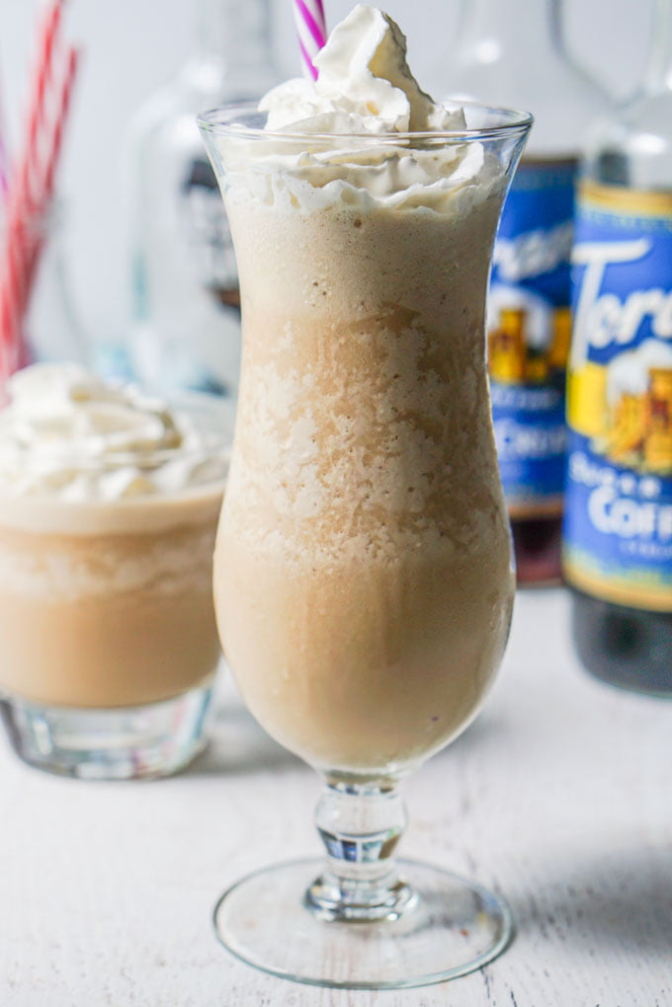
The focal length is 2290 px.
how wide would u say the whipped cream topping located at (360,135) is
(in cm) Digits only.
Answer:
6.2
how long is the thing, the glass base located at (362,949)
(in cm) Digits only.
Answer:
7.3
The glass base located at (362,949) to the tall footed glass located at (364,522), how far (cm)? Digits only.
Answer:
10.8
Tell me how long the glass stem located at (360,853) is, end to end. (in cm) Digits only.
Answer:
3.4
